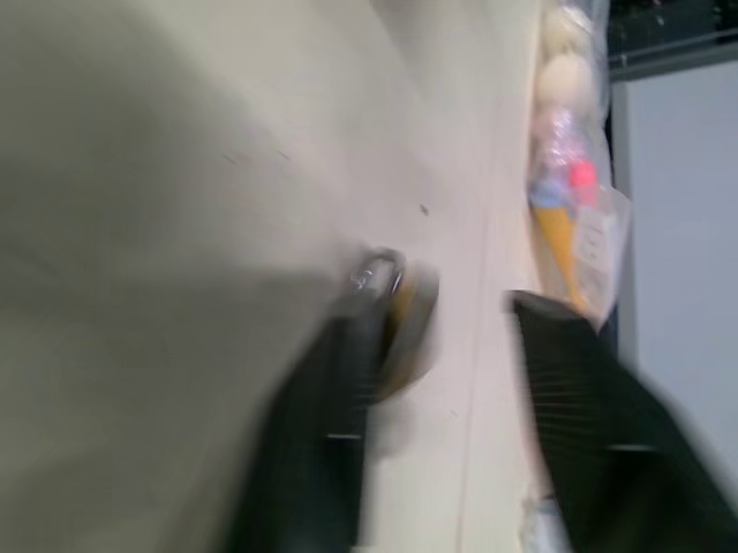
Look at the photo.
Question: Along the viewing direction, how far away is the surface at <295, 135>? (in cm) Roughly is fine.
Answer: 10cm

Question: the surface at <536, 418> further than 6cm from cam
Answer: yes

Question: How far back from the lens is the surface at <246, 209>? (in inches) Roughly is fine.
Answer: 4in

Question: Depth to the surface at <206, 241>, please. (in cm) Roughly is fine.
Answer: 8cm

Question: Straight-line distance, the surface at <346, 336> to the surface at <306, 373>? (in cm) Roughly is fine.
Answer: 1cm

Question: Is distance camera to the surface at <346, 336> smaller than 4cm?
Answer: no

